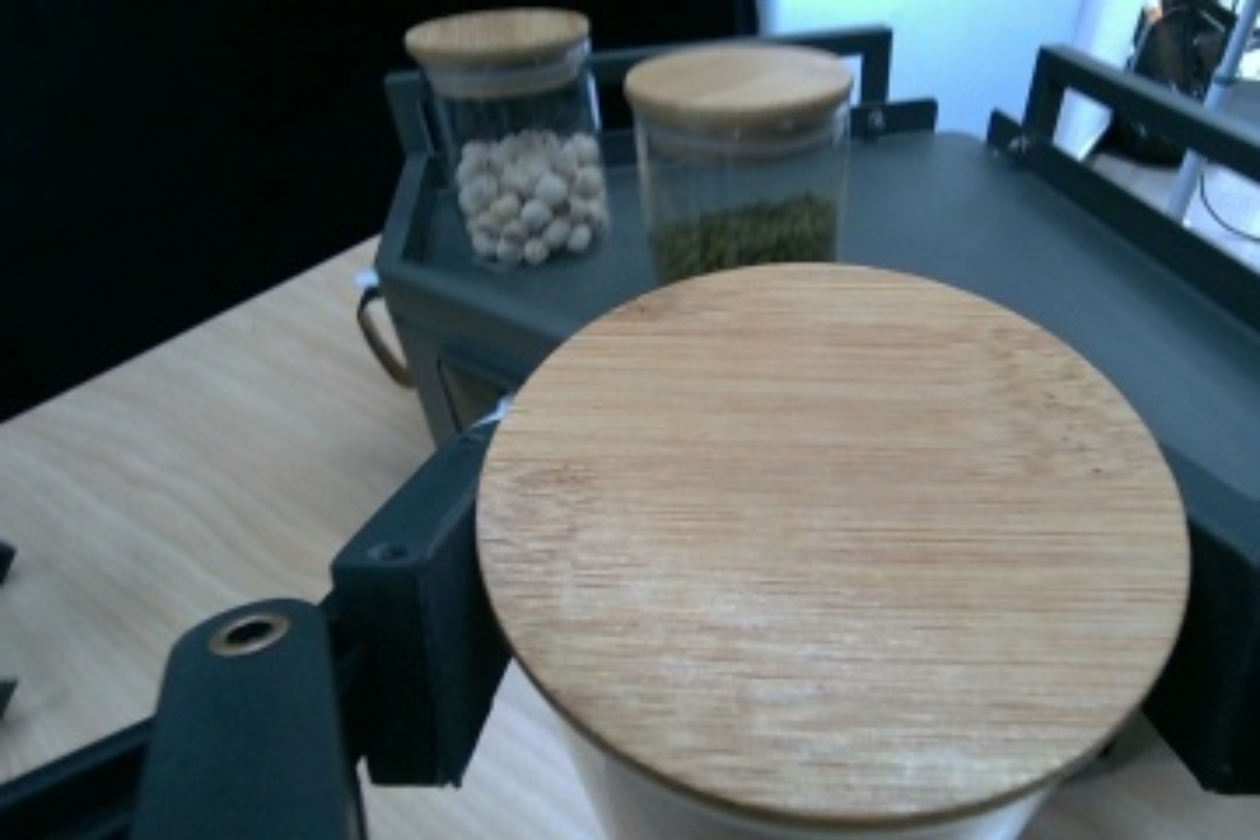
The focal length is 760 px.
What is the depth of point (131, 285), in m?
1.098
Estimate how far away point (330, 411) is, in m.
0.452
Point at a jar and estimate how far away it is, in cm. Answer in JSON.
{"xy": [502, 57], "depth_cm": 25.9}
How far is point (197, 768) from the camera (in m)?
0.050
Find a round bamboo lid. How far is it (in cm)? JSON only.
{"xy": [834, 526], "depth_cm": 6.9}
